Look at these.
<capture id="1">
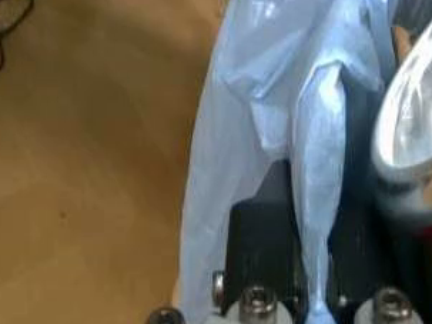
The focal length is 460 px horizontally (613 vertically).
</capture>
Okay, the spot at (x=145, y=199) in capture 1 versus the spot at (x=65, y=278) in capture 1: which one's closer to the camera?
the spot at (x=65, y=278) in capture 1
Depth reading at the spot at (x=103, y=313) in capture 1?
0.90 m
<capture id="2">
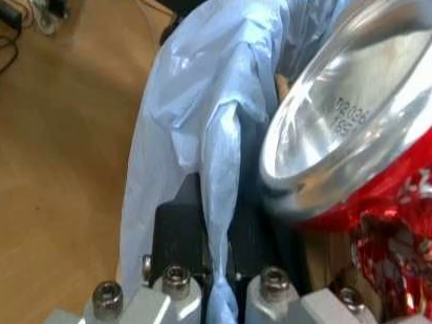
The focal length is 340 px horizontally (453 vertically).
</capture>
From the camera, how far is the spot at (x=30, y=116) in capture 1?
1.06 m
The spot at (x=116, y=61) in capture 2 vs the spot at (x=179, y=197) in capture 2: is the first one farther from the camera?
yep
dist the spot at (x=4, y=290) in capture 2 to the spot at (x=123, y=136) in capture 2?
0.56 m
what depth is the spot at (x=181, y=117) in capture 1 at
1.23 m
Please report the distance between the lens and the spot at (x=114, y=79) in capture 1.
1.21 m
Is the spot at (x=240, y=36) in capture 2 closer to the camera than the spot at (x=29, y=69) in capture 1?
yep
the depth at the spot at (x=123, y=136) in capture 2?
1.19 m
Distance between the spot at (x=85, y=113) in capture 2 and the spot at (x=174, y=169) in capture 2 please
1.12 m
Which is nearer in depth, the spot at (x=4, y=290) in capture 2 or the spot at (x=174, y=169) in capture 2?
the spot at (x=174, y=169) in capture 2
